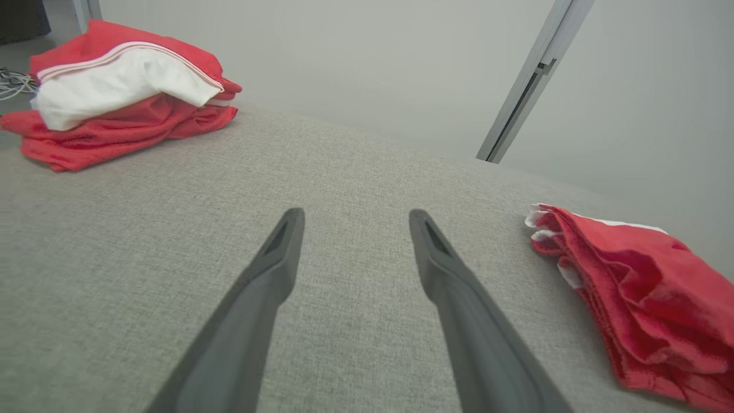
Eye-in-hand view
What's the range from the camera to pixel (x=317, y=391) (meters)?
Maybe 0.135 m.

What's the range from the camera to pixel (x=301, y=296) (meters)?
Maybe 0.169 m.

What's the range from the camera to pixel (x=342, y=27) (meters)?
Maybe 0.595 m.

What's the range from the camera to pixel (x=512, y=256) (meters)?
Maybe 0.234 m.

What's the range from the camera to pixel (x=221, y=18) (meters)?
Maybe 0.613 m.

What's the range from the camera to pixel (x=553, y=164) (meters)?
Maybe 0.703 m.

